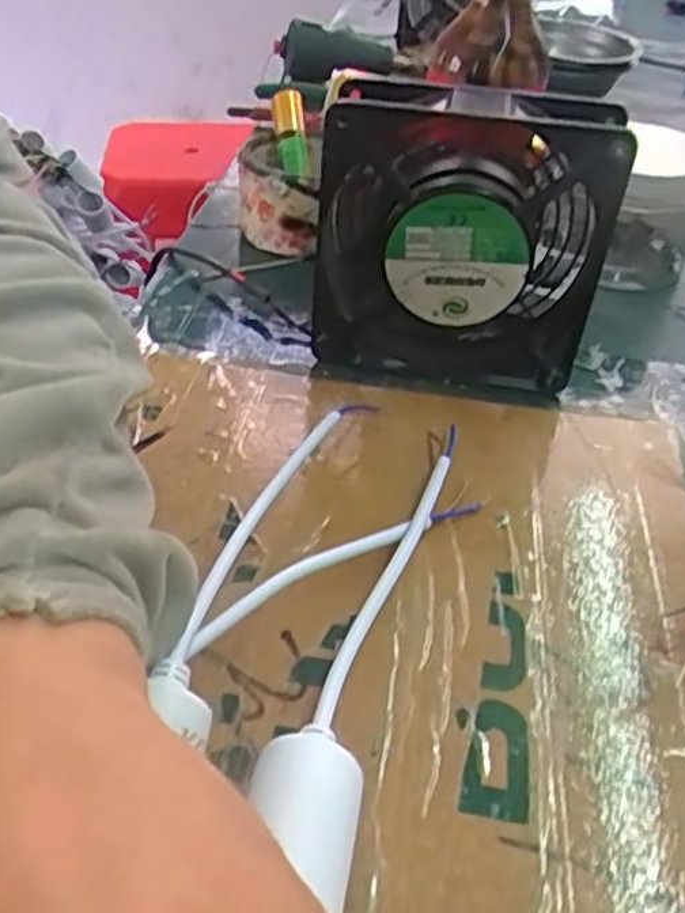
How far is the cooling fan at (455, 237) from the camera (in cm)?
36.0
